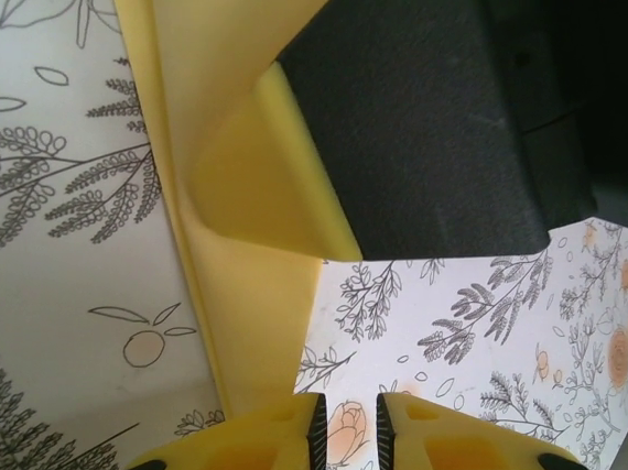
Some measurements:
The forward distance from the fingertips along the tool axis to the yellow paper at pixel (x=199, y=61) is 3.8cm.
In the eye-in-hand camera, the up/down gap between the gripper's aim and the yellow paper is 6.9cm up.
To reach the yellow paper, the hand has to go left.
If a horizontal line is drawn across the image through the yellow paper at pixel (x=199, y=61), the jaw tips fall below it.
